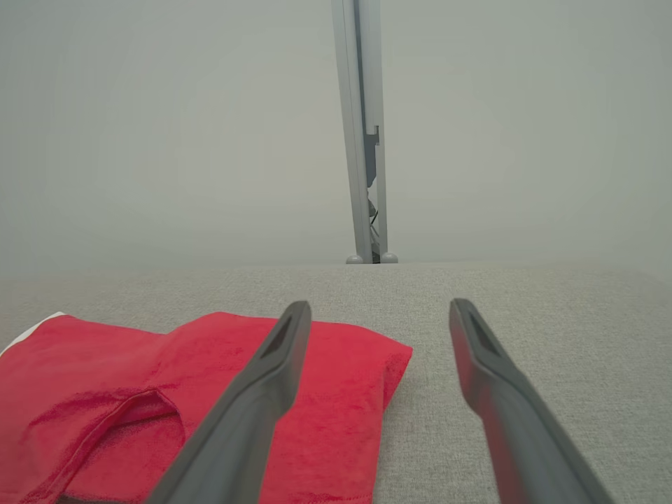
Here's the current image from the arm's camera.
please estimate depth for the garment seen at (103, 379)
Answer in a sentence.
From where the picture was taken, the garment seen at (103, 379) is about 0.226 meters away.
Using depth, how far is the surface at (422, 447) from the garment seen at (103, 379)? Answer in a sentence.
The vector from the surface at (422, 447) to the garment seen at (103, 379) has a length of 0.206 meters.
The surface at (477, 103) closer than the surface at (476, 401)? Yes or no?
No.
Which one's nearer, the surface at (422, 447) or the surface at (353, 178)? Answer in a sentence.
Checking the surface at (422, 447) against the surface at (353, 178), the one with less depth is the surface at (422, 447).
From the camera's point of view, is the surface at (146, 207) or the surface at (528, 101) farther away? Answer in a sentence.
As for the surface at (528, 101) and the surface at (146, 207), the farther away is the surface at (146, 207).
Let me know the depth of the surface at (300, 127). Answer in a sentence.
The camera is separated from the surface at (300, 127) by 0.667 meters.
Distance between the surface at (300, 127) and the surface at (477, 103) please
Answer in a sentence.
The actual distance between the surface at (300, 127) and the surface at (477, 103) is close to 0.319 meters.
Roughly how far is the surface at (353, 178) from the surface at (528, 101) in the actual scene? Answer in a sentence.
The distance of the surface at (353, 178) from the surface at (528, 101) is about 0.342 meters.
